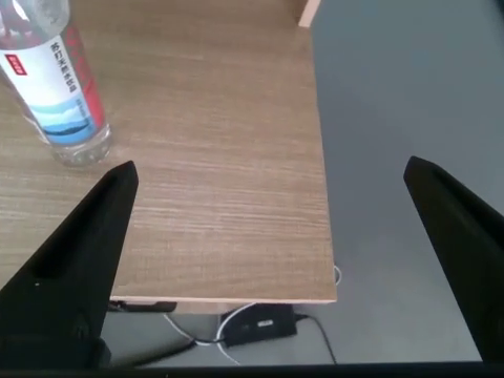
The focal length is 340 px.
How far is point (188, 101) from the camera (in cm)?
35.2
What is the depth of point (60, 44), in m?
0.20
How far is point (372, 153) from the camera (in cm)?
122.0
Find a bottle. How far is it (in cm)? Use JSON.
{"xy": [23, 29], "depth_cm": 17.9}
